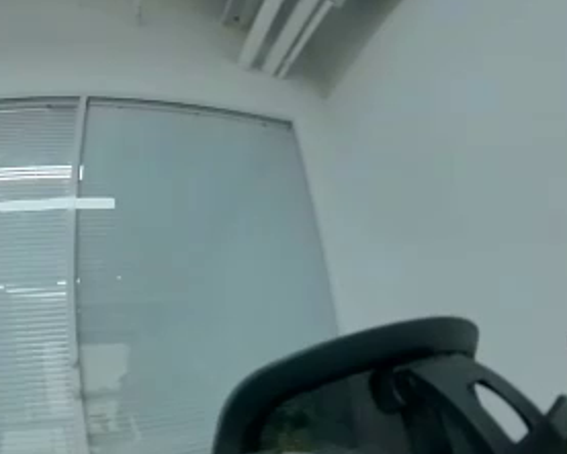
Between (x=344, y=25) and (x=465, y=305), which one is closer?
(x=465, y=305)

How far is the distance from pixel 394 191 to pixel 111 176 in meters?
1.223

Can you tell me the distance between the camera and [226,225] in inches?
50.87

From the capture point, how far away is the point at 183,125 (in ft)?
4.676

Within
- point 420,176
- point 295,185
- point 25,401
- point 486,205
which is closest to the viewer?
point 25,401

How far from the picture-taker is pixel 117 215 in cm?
110.2

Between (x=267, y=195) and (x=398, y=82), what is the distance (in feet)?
2.710

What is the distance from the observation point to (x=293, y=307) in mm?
1270

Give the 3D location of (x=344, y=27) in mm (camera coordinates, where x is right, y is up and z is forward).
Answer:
(379, 1216, 1814)

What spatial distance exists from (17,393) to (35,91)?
127.8cm

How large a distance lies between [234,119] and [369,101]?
69.5cm

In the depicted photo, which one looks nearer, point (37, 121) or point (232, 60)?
point (37, 121)

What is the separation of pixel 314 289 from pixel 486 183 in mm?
804

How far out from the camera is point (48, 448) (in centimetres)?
64.2

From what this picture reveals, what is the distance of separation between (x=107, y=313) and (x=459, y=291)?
129.9 centimetres

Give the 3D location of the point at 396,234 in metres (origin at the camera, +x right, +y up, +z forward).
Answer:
(0.514, -0.021, 1.409)

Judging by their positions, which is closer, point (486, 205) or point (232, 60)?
point (486, 205)

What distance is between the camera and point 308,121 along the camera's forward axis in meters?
1.790

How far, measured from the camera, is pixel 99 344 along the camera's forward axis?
0.874 meters

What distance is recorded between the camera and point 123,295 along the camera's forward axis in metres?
0.986

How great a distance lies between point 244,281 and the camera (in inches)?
48.11

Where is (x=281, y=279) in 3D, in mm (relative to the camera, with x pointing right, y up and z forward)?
(-7, -219, 1301)

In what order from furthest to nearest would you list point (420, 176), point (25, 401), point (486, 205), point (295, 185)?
point (295, 185)
point (420, 176)
point (486, 205)
point (25, 401)
